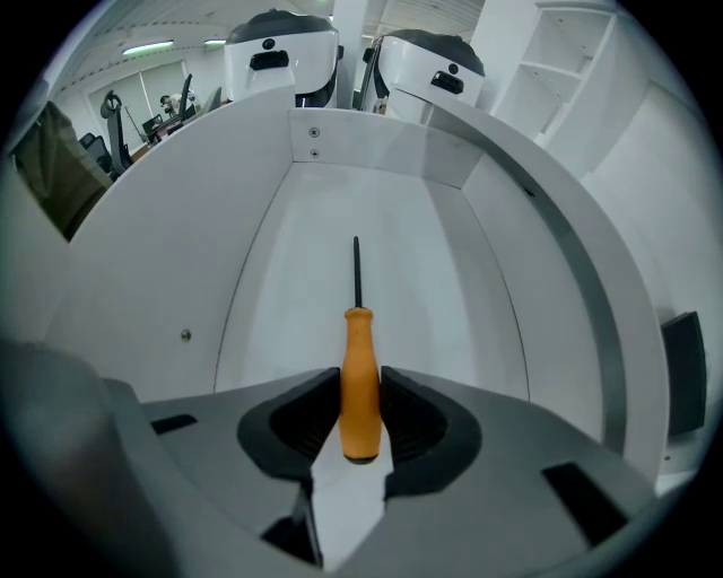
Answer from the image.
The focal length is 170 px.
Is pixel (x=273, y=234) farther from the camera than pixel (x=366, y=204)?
no

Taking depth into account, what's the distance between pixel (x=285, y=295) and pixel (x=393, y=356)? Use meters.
0.099 meters

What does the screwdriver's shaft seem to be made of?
It seems to be made of dark metal.

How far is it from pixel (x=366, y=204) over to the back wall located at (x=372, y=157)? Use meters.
0.096 meters

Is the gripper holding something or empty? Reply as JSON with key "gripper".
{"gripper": "holding something"}

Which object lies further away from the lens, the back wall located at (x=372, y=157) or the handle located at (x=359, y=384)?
the back wall

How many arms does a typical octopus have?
Eight arms

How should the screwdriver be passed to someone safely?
Offer it handle first, with the tip pointing away from the person.

